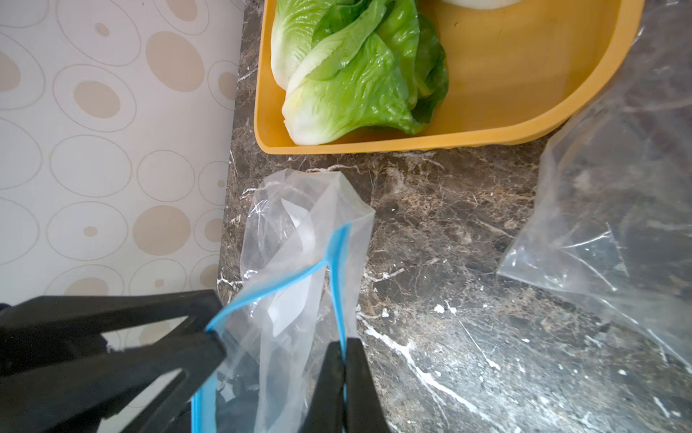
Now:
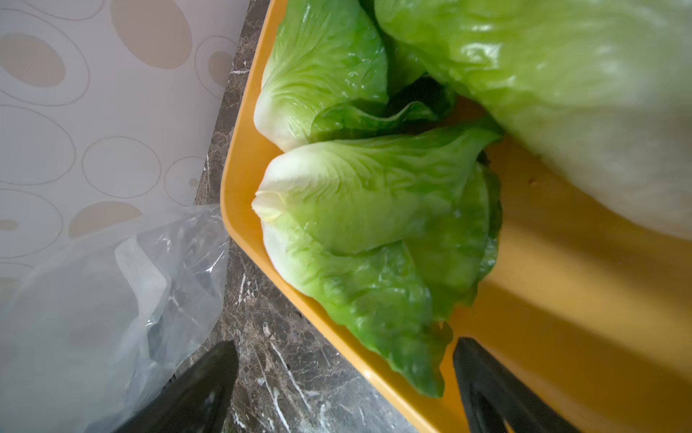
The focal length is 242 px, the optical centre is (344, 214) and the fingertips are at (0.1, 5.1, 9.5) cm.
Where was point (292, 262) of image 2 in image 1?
[317, 118]
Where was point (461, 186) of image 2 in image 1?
out of view
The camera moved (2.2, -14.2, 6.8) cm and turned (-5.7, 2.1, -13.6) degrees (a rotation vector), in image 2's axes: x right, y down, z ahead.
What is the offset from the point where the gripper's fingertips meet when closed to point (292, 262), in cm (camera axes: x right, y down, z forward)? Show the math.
In image 1: (317, 118)
Lens distortion: small
Corrected for the turn = (317, 118) rotated by (5.7, -2.1, 13.6) degrees = (334, 84)
Disparity in y = 84 - 262 = -178 px
Pixels from centre = 84 - 214 = -130 px
Depth = (focal length * move down - pixels from centre * move ahead) / disparity = (242 * (-14.2) - (-130) * 6.8) / (-178) = (-3436.4 - (-884)) / (-178) = -2552.4 / (-178) = 14.3 cm
Right of the camera: about -3.1 cm
Down from the camera: about 2.7 cm
From the fingertips = (right, down, depth) - fingertips = (-3.1, 2.7, 14.3) - (0.1, 5.1, 9.5) = (-3.2, -2.4, 4.8) cm
Would the fingertips close on that exact spot? no
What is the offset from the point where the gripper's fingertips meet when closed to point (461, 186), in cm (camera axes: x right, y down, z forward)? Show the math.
In image 1: out of view, so can't triangulate
Depth: about 9.0 cm
Right of the camera = (x - centre x) * depth / focal length = (461 - 344) * 9.0 / 242 = 4.4 cm
Down from the camera = (y - centre y) * depth / focal length = (186 - 214) * 9.0 / 242 = -1.0 cm
From the fingertips = (right, down, depth) - fingertips = (4.4, -1.0, 9.0) - (0.1, 5.1, 9.5) = (4.3, -6.1, -0.5) cm
Would the fingertips close on that exact spot? no
